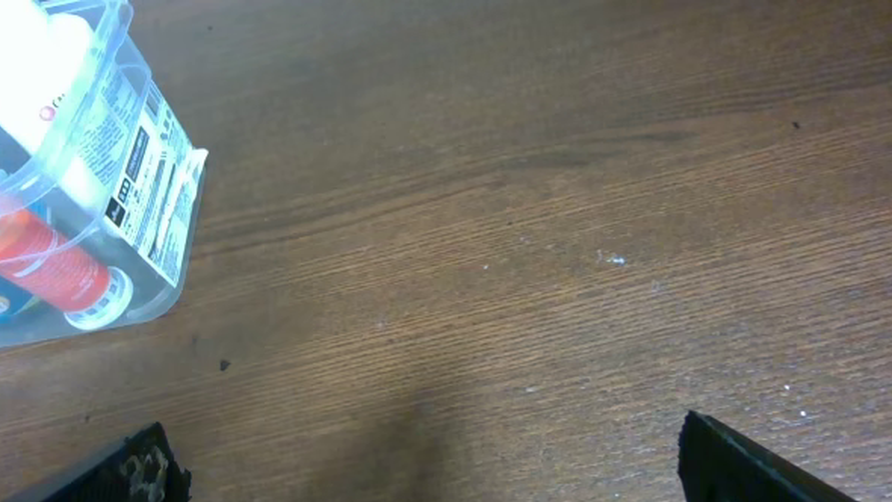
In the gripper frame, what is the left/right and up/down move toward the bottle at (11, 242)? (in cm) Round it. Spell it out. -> fifteen centimetres to the left, then one centimetre up
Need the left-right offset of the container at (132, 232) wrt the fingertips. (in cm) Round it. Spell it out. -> twelve centimetres to the left
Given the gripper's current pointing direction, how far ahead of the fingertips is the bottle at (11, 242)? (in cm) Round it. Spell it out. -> ten centimetres
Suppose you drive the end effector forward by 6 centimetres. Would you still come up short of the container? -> yep
